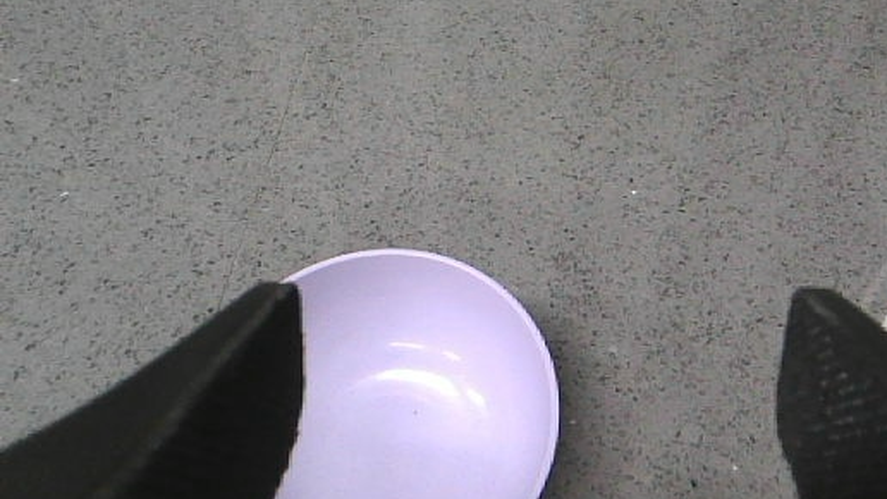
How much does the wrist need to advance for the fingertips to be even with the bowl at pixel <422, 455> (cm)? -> 17.5
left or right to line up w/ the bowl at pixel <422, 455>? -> left
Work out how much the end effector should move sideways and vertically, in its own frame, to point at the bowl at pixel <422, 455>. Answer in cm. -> left by 5.0 and down by 17.5
